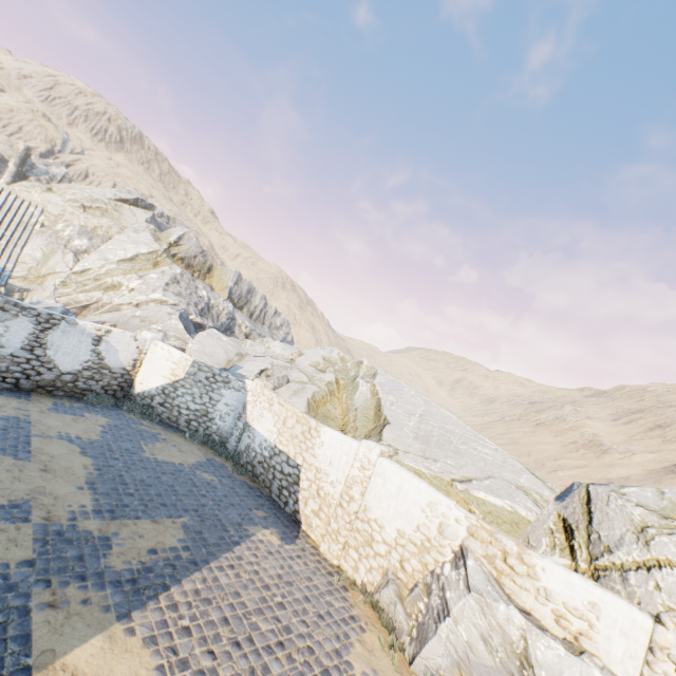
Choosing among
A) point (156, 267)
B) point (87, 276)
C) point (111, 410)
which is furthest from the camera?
point (156, 267)

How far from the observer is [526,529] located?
28.2ft

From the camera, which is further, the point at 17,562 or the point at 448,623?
the point at 448,623

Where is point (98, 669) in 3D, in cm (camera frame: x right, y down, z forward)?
(-315, 436, 445)

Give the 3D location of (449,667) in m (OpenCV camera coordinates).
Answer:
(2.05, 6.06, 6.23)

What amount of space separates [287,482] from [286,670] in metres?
5.89

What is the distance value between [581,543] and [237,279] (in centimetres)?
3495

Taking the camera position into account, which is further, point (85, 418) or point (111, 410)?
point (111, 410)

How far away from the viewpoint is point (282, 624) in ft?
20.8

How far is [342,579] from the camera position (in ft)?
27.4

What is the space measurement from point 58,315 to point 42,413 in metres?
3.61

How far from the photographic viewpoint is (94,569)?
5.91 meters

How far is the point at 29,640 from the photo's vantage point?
445 cm

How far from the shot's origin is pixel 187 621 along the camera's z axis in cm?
563

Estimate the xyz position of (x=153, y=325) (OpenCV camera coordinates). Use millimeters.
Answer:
(-10983, -724, 20141)

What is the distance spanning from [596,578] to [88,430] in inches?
559

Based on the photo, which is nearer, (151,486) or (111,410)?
(151,486)

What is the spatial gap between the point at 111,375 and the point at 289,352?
1384 cm

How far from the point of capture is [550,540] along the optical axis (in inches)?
317

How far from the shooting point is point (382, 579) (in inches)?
318

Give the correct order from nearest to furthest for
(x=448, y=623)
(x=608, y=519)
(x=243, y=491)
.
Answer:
(x=448, y=623) → (x=608, y=519) → (x=243, y=491)

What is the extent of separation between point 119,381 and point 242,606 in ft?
38.5

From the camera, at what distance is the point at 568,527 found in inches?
318
